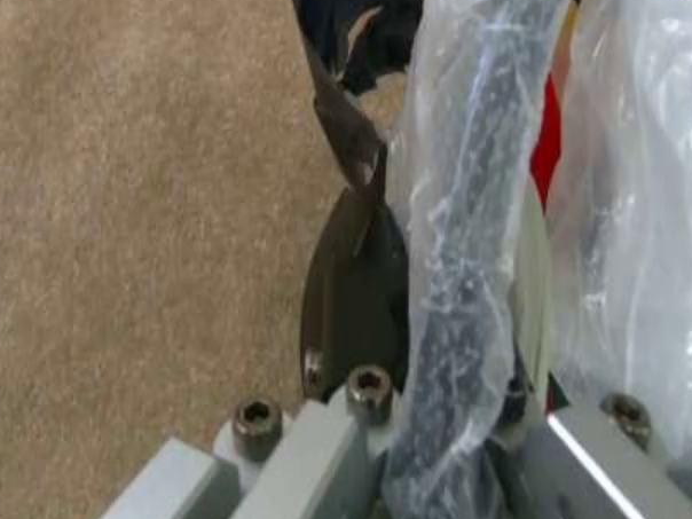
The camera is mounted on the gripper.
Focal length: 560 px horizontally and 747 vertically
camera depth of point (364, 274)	12 centimetres
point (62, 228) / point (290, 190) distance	16 centimetres
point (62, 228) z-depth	39 centimetres
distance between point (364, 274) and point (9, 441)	32 centimetres
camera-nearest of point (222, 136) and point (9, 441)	point (9, 441)
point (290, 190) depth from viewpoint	43 centimetres
